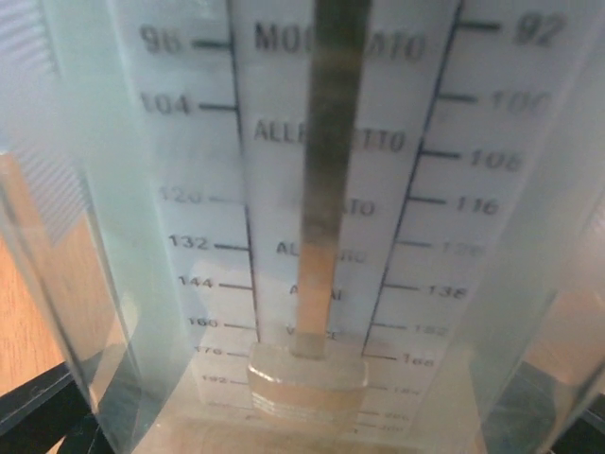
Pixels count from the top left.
Is the surface at (76, 393) less than 20 centimetres from the camera? Write 1 for yes and 0 for no.
1
Which is closest to the camera between the surface at (18, 320) and the surface at (58, 370)? Answer in a sentence.
The surface at (58, 370) is closer.
What depth does the camera see the surface at (77, 396) at? A rough figure will do. Answer in a sentence.
The surface at (77, 396) sits about 7 centimetres away.
Please report the distance between the lens and the surface at (33, 422). A rough figure will do. Tell me briefly.
Close to 6 centimetres.
How long would a straight line from the surface at (77, 396) to the surface at (18, 320) be? A rough figure will do. Tell me briefly.
Close to 12 centimetres.
